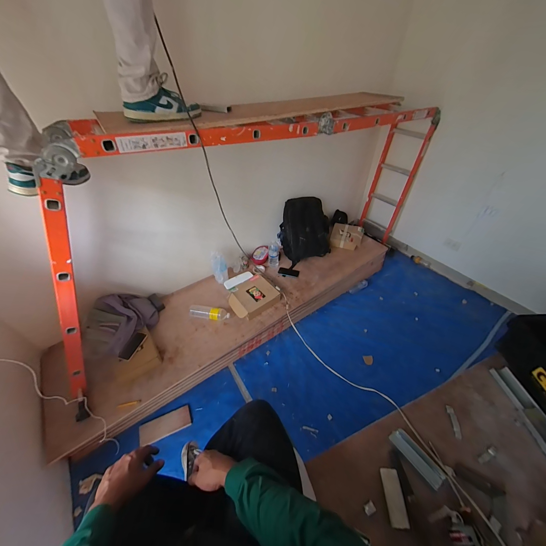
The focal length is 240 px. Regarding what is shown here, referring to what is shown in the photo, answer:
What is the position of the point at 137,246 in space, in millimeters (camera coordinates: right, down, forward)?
(-799, -154, 1421)

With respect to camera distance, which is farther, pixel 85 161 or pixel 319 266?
pixel 319 266

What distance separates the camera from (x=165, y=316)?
1586 millimetres

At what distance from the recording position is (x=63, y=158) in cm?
69.6

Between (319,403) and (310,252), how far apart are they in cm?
106.7

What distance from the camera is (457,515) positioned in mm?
514

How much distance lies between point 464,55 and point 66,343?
8.248 ft

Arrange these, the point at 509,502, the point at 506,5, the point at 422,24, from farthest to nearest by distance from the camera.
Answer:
the point at 422,24 → the point at 506,5 → the point at 509,502

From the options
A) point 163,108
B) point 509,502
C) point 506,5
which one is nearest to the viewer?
point 509,502

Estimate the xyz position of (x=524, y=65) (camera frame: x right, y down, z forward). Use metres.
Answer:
(1.290, -1.064, 1.232)

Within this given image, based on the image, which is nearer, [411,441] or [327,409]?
[411,441]

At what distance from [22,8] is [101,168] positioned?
484 mm

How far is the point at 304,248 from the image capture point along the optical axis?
1.834 m

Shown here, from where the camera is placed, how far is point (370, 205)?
231.4 centimetres

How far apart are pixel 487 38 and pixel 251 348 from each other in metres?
2.175

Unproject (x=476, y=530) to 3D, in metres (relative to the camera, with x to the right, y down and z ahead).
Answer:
(0.420, 0.531, 0.496)

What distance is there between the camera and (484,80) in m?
1.368

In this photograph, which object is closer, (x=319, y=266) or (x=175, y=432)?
(x=175, y=432)

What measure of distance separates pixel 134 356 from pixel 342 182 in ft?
6.915

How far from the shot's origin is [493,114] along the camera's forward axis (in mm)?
1428

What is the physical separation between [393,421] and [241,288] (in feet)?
3.718

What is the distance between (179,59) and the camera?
106.5cm

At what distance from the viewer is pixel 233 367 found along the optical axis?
1509 mm
